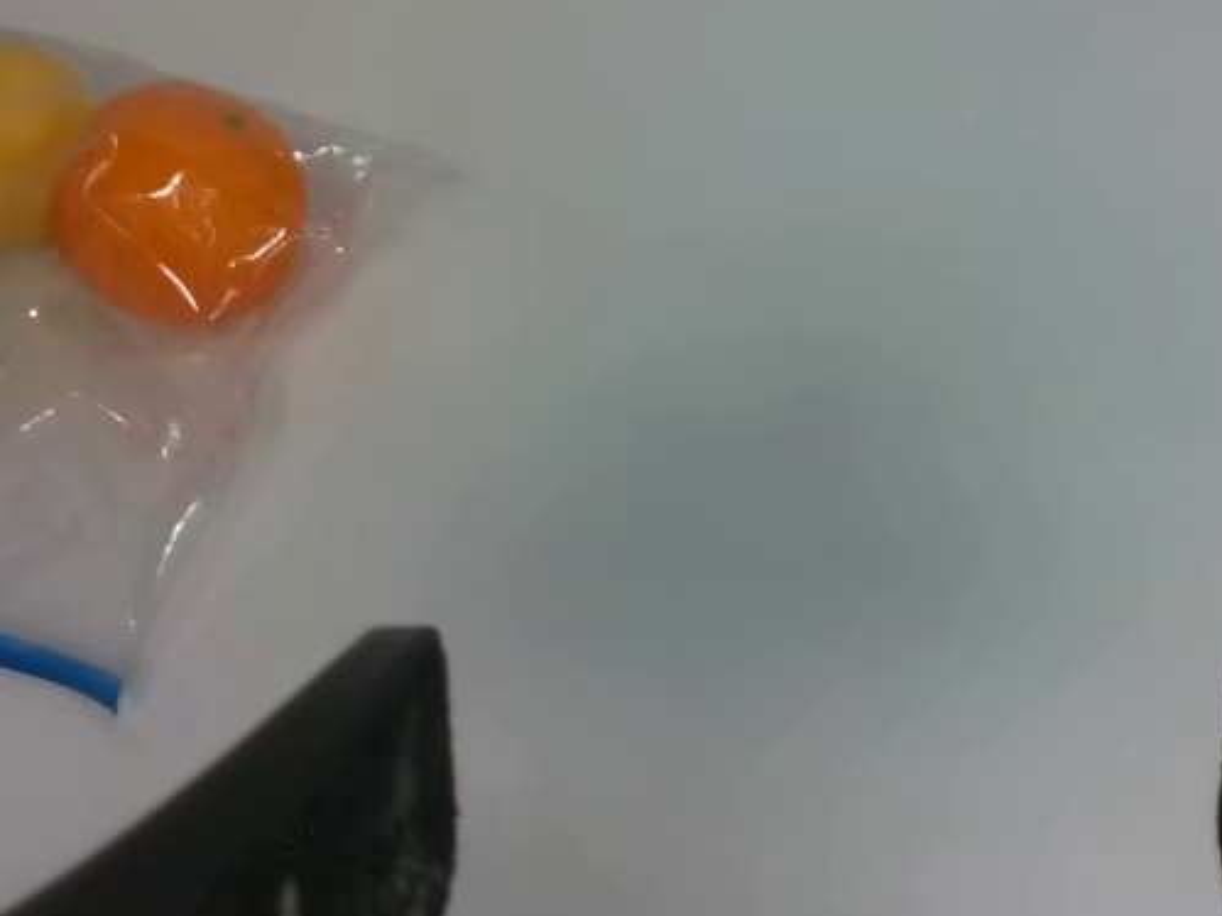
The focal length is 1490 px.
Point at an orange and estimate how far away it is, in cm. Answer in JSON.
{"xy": [182, 187], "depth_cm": 46.4}
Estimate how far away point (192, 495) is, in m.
0.45
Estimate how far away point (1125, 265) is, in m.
0.51
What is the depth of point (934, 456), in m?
0.46
